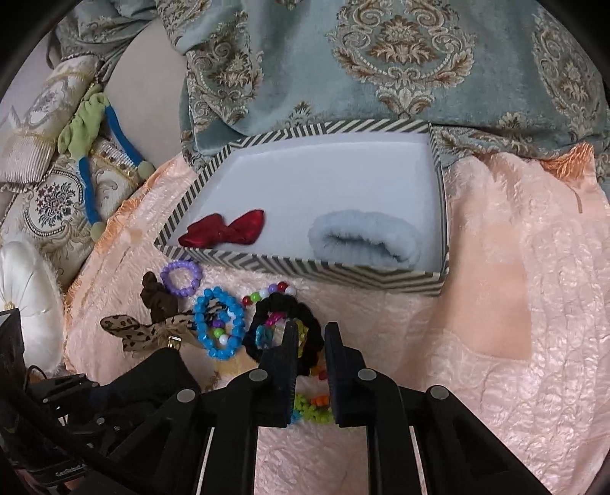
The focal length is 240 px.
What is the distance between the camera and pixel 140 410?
119 mm

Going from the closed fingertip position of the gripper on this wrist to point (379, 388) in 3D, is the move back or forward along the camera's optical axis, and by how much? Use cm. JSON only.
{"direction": "back", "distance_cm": 5.7}

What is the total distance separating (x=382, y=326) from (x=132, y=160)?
0.923 meters

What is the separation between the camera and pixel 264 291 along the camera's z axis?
206 mm

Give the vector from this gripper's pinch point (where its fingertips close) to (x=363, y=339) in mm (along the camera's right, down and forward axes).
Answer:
(39, 14, 32)

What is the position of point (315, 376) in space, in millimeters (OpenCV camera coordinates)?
(5, 75, 153)

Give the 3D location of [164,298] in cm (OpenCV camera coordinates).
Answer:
(-15.0, 3.0, 21.3)

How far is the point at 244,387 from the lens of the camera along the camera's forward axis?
0.073 m

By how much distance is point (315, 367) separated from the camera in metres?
0.152

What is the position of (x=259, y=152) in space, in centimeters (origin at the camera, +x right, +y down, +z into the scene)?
(-8.2, -19.9, 35.8)

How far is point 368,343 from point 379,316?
0.89 inches

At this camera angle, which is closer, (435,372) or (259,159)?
(435,372)

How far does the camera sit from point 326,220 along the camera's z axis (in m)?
0.169

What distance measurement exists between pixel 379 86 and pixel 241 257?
0.298 metres

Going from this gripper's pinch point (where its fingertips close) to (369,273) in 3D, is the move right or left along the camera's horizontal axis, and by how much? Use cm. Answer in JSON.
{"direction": "right", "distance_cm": 4.1}

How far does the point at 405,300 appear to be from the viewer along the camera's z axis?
0.168 meters

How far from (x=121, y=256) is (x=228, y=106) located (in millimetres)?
360

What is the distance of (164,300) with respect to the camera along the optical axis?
0.213m

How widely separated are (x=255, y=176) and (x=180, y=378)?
0.287 meters

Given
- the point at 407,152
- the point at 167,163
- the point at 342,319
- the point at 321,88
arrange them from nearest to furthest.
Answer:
1. the point at 342,319
2. the point at 407,152
3. the point at 321,88
4. the point at 167,163

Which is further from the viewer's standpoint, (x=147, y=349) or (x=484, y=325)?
(x=147, y=349)

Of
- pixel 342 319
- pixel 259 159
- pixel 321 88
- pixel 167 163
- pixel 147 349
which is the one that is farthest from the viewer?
pixel 167 163

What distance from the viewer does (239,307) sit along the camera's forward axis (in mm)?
199

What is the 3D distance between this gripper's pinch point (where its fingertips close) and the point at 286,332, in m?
0.022

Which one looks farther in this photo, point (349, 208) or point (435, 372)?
point (349, 208)

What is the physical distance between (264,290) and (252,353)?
0.061 meters

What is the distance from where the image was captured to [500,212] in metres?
0.176
